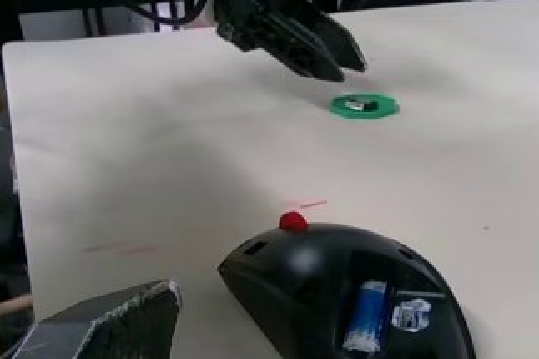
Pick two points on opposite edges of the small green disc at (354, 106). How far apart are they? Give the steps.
Physical size ≈ 4.7 cm
Edge pixels: (331, 106), (397, 106)
Size in the image = 397 - 331 = 66 px
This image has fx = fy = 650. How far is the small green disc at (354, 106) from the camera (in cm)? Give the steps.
Distance = focal length × physical size / size in the image = 650 × 4.7 / 66 = 46.3 cm
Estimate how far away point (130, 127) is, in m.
0.44
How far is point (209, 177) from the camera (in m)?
0.37
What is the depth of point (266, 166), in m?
0.38
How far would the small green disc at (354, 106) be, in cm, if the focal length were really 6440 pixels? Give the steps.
Distance = focal length × physical size / size in the image = 6440 × 4.7 / 66 = 458.6 cm
